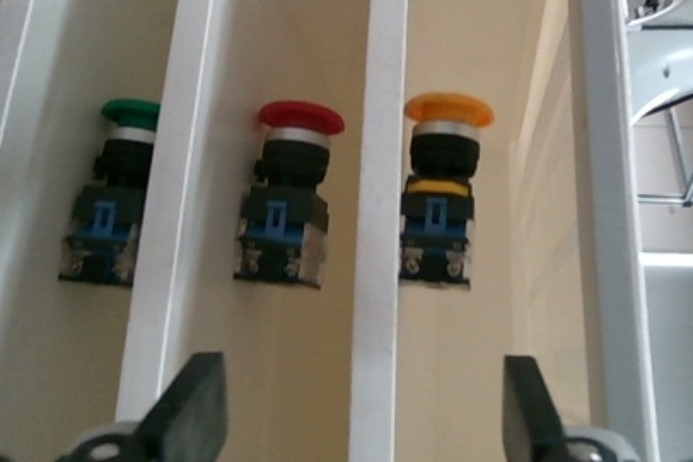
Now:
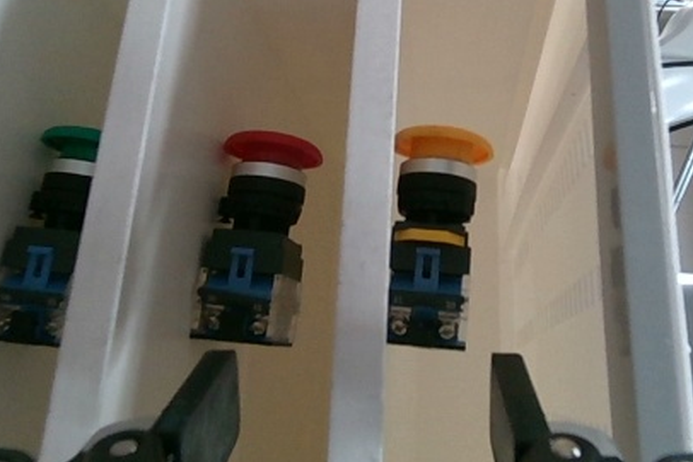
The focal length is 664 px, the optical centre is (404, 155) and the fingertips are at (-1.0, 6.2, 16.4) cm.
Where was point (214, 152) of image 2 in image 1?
[250, 120]
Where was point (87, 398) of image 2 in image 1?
[155, 336]
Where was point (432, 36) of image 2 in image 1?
[441, 16]
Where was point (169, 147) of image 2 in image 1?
[214, 118]
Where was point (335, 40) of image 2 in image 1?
[354, 21]
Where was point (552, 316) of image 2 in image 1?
[552, 266]
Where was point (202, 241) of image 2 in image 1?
[242, 197]
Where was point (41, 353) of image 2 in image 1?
[110, 292]
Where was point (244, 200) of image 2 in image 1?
[277, 161]
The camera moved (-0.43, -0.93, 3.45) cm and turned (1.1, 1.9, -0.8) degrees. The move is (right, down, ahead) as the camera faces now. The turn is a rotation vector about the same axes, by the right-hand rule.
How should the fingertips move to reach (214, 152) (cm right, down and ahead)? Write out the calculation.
Match in image 1: (250, 120)
Lens distortion: small
Without the rotation = (250, 120) rotated by (-1.1, -1.9, 0.8) degrees = (227, 130)
Disparity in y = 130 - 152 = -22 px
Pixels from centre = 130 - 155 = -25 px
Depth = (focal length * move down - pixels from centre * move ahead) / disparity = (664 * (-0.93) - (-25) * 3.45) / (-22) = (-617.52 - (-86.25)) / (-22) = -531.27 / (-22) = 24.1 cm
Right of the camera = (x - centre x) * depth / focal length = (214 - 404) * 24.1 / 664 = -6.9 cm
Down from the camera = (y - centre y) * depth / focal length = (152 - 155) * 24.1 / 664 = -0.1 cm
Offset = (right, down, depth) - fingertips = (-6.9, -0.1, 24.1) - (-1.0, 6.2, 16.4) = (-5.9, -6.3, 7.7) cm
If I closed now, would that point be between the fingertips? no
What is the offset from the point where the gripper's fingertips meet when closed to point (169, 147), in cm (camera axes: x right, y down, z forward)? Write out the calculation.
Match in image 1: (214, 118)
Lens distortion: small
Without the rotation = (214, 118) rotated by (-1.1, -1.9, 0.8) degrees = (191, 128)
Disparity in x = 191 - 169 = 22 px
Pixels from centre = 191 - 404 = -213 px
Depth = (focal length * move right - pixels from centre * move ahead) / disparity = (664 * (-0.43) - (-213) * 3.45) / 22 = (-285.52 - (-734.85)) / 22 = 449.33 / 22 = 20.4 cm
Right of the camera = (x - centre x) * depth / focal length = (169 - 404) * 20.4 / 664 = -7.2 cm
Down from the camera = (y - centre y) * depth / focal length = (147 - 155) * 20.4 / 664 = -0.2 cm
Offset = (right, down, depth) - fingertips = (-7.2, -0.2, 20.4) - (-1.0, 6.2, 16.4) = (-6.2, -6.4, 4.0) cm
If I closed now, would that point be between the fingertips? no
